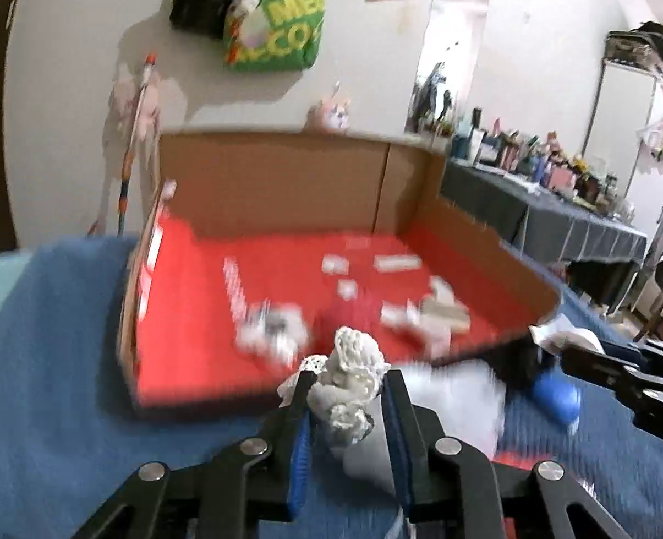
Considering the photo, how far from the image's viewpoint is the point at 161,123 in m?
1.073

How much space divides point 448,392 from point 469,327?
0.569ft

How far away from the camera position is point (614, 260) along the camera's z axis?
1.210 m

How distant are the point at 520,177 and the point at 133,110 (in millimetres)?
1599

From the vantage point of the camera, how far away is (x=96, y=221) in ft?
3.825

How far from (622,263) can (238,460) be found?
2.054 metres

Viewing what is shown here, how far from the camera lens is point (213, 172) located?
14.27 inches

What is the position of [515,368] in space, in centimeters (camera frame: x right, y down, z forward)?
(14.7, 7.7, 23.6)

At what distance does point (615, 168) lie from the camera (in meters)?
1.449

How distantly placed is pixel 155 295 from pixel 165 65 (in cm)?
114.7

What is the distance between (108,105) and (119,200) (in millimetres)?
391

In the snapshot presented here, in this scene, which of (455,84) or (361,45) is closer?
(361,45)

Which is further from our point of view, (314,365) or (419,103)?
(419,103)

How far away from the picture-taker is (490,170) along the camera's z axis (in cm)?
121.5

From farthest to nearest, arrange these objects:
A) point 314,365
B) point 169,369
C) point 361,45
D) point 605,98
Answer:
1. point 605,98
2. point 361,45
3. point 169,369
4. point 314,365

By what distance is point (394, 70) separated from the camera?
1212mm

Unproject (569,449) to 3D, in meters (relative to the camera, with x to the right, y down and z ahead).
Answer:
(0.192, 0.143, 0.195)

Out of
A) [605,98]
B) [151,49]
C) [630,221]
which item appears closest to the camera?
[151,49]

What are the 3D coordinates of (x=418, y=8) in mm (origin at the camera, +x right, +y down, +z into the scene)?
(341, -1102, 1076)

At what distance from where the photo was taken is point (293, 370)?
0.240 meters

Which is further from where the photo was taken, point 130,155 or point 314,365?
point 130,155

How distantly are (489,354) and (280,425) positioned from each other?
0.226 m

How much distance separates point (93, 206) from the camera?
1132 mm
